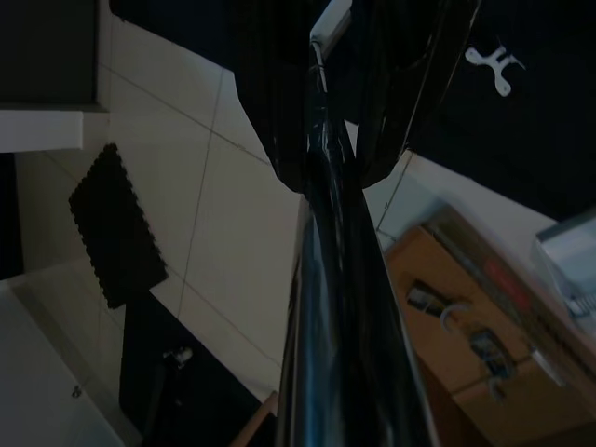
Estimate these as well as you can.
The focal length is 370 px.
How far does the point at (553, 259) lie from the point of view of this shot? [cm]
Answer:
Depth: 55.7 centimeters.
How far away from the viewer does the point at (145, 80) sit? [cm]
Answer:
Roughly 101.9 centimeters from the viewpoint.
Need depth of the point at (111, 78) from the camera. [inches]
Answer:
I'd say 43.9 inches.
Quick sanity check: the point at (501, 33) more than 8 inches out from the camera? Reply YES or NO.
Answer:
YES
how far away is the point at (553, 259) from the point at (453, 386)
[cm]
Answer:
About 29.1 centimeters apart.
